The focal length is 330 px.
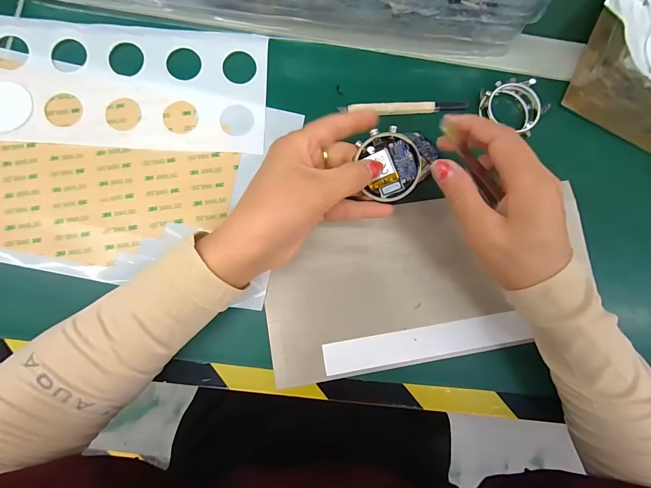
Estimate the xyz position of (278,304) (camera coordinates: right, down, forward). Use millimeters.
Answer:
(-37, 48, 263)

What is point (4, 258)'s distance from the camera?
254 millimetres

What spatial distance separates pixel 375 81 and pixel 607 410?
328 mm

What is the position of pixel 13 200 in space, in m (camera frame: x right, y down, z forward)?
(-0.246, -0.034, 0.260)

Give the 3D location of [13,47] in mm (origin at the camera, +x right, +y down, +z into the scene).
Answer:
(-261, -164, 276)

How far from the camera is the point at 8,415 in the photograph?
186 mm

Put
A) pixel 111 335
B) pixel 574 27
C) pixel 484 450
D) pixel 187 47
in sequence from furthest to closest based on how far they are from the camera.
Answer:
pixel 484 450
pixel 574 27
pixel 187 47
pixel 111 335

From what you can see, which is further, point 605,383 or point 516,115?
point 516,115

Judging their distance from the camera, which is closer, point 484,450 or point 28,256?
point 28,256

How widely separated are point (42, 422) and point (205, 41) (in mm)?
299

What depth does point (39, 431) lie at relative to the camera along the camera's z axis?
7.44 inches

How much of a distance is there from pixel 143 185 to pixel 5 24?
178 mm

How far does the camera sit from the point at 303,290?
0.269 m

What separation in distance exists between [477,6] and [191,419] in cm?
51.7

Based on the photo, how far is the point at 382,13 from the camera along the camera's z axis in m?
0.284

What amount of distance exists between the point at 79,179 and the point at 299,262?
0.624ft

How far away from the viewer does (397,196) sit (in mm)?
232

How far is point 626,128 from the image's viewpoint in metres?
0.287

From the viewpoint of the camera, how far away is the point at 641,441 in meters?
0.206

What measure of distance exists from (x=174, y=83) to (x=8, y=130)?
0.448 ft

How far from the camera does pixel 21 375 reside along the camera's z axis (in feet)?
0.617

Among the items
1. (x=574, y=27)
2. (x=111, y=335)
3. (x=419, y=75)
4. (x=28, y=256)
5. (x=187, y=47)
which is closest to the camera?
(x=111, y=335)

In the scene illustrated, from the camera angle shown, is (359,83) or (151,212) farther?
(359,83)
